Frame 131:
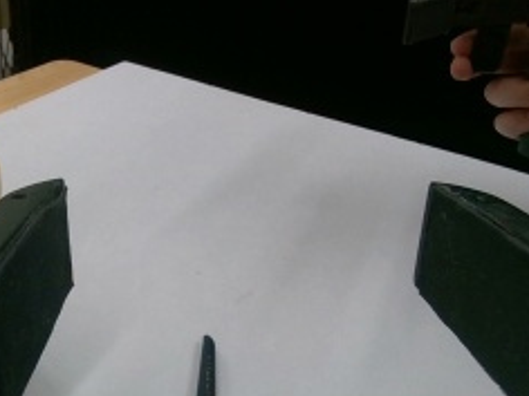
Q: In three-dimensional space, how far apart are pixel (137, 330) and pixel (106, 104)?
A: About 308 millimeters.
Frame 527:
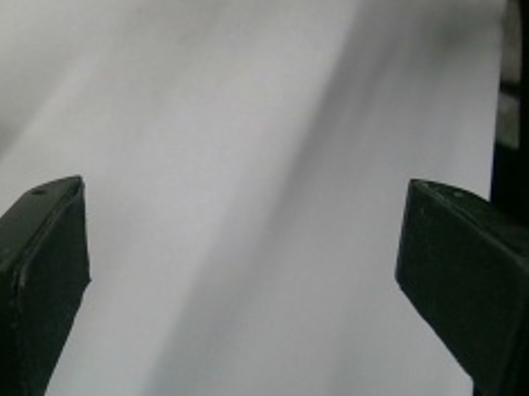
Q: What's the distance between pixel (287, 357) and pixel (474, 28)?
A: About 285 millimeters.
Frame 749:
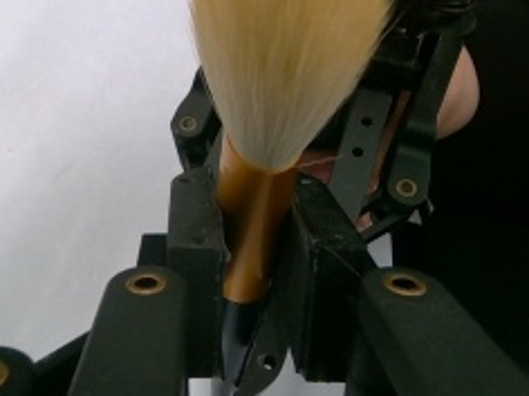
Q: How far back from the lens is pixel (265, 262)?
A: About 103 millimeters.
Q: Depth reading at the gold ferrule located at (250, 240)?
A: About 98 millimeters.
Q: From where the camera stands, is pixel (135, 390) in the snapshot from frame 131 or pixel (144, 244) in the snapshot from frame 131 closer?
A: Pixel (135, 390) in the snapshot from frame 131.
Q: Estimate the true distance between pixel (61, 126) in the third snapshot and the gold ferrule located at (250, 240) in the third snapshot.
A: About 228 millimeters.
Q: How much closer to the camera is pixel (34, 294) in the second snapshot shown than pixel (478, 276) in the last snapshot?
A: 230 millimeters.
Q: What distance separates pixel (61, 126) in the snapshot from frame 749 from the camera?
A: About 284 millimeters.
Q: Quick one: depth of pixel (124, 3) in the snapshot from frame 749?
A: About 374 millimeters.
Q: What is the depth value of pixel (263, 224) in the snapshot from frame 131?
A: About 369 millimeters.
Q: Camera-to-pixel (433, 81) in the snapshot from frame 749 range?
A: About 148 millimeters.
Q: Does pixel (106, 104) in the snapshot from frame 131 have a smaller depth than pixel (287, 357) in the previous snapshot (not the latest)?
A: No.
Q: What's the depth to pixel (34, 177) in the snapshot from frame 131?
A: About 364 millimeters.
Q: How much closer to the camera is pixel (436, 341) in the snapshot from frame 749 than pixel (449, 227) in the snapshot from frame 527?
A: 28 millimeters.
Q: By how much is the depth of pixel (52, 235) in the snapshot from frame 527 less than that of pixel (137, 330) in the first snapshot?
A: 182 millimeters.
